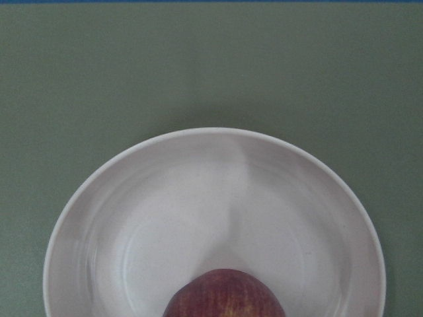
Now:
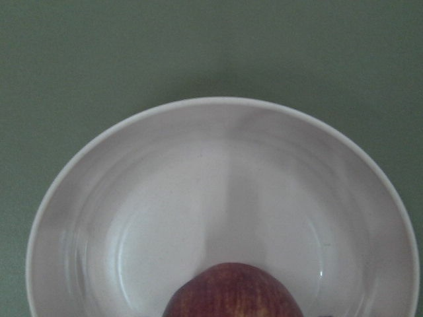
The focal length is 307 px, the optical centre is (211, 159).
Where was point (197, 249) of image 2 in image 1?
[194, 257]
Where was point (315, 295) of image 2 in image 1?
[298, 299]
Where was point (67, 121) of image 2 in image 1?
[80, 145]
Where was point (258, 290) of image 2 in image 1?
[247, 293]
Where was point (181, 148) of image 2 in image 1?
[181, 169]
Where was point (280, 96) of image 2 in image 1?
[266, 124]
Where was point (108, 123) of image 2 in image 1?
[117, 146]
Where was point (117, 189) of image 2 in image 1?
[125, 205]
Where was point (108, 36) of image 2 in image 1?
[118, 72]
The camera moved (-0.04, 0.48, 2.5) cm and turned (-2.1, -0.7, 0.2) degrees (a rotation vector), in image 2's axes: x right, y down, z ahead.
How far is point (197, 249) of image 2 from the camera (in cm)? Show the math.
In image 1: (194, 257)
Lens distortion: small
Corrected for the turn = (194, 257) rotated by (2.1, 0.7, -0.2) degrees = (198, 245)
Parallax in y = 245 - 249 = -4 px, too small to triangulate
Depth: about 17.2 cm
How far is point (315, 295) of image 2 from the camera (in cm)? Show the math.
In image 1: (298, 299)
Lens distortion: small
Corrected for the turn = (298, 299) rotated by (2.1, 0.7, -0.2) degrees = (301, 286)
Parallax in x = 301 - 315 = -14 px
Pixels from centre = 301 - 211 = 90 px
Depth = (focal length * move right - pixels from centre * move ahead) / parallax = (307 * (-0.04) - 90 * 2.5) / (-14) = (-12.28 - 225) / (-14) = -237.28 / (-14) = 16.9 cm
